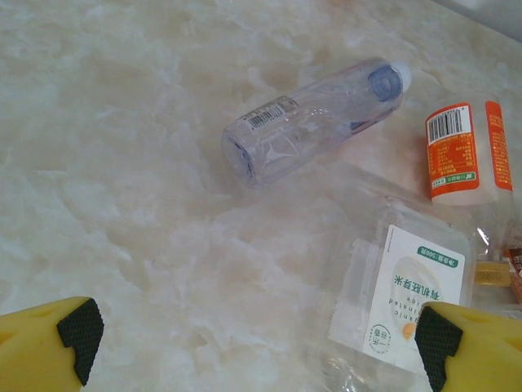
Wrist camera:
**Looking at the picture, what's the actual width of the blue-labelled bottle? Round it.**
5 cm, roughly.

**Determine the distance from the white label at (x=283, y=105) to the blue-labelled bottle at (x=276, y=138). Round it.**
About 3 cm.

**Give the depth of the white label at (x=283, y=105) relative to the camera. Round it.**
The camera is 23 cm from the white label at (x=283, y=105).

